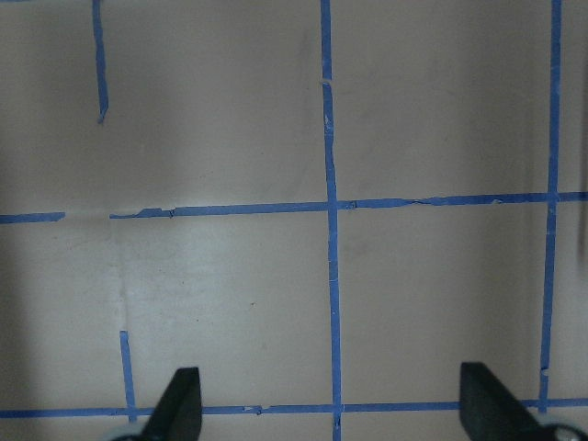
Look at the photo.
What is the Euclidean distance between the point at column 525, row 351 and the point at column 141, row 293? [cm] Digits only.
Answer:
44.4
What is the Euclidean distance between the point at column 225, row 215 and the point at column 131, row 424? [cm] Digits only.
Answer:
28.1
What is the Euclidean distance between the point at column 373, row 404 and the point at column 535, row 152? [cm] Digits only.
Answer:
33.6
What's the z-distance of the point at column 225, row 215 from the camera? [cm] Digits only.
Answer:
47.7
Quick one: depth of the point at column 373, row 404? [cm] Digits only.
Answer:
50.1
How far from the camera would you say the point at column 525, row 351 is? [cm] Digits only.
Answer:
48.7
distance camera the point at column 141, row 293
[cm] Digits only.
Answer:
49.3
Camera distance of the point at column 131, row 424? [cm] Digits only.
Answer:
51.5
